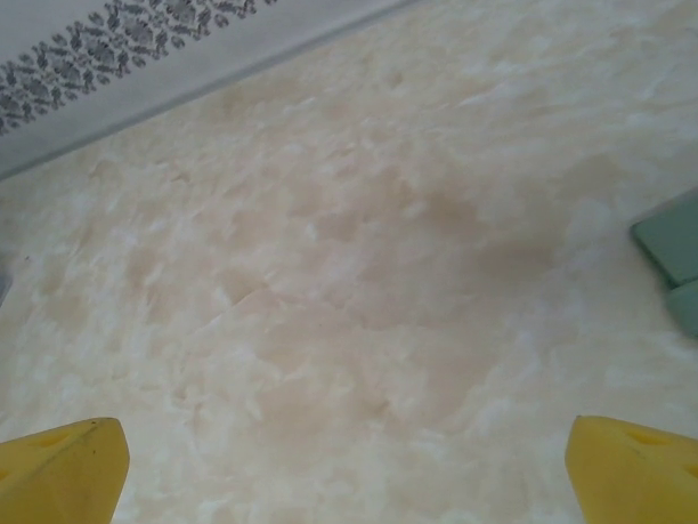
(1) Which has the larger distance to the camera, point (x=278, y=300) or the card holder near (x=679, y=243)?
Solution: Point (x=278, y=300), by depth.
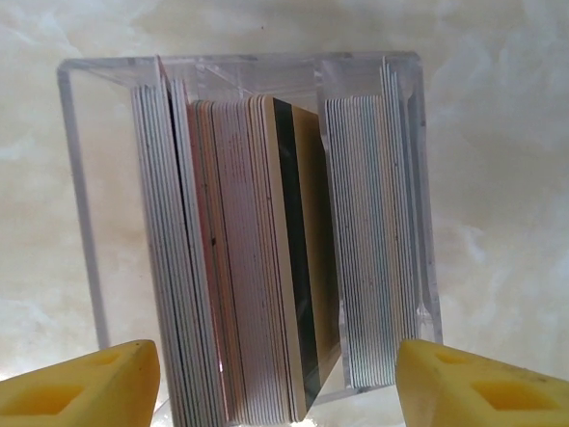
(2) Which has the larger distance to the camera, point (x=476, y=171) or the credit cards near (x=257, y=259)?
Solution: Point (x=476, y=171), by depth.
